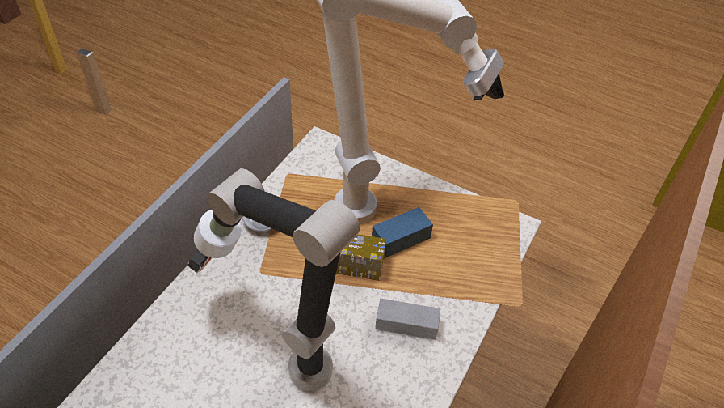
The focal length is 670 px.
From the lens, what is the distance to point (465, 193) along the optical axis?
1810 mm

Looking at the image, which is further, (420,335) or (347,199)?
(347,199)

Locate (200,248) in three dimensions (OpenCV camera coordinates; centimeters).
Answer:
(-31.9, 8.7, 132.6)

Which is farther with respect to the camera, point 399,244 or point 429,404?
point 399,244

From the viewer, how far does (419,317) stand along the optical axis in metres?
1.495

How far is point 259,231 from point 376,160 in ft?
1.129

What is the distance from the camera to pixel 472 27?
1.494 metres

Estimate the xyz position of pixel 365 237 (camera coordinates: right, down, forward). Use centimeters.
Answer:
(0.9, 8.0, 159.1)

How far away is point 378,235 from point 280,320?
0.313m

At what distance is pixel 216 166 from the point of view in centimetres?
173.2

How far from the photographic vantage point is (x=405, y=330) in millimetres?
1506

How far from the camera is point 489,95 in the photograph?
1.613 m

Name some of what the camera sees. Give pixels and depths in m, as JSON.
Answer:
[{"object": "box", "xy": [403, 231], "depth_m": 1.642}, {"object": "block", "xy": [407, 319], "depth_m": 1.491}]

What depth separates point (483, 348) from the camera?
245.6cm

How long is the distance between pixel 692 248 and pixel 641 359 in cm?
18.7

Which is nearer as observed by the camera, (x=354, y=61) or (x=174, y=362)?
(x=354, y=61)

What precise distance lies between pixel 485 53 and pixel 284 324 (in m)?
0.792

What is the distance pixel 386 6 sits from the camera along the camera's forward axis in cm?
131.4
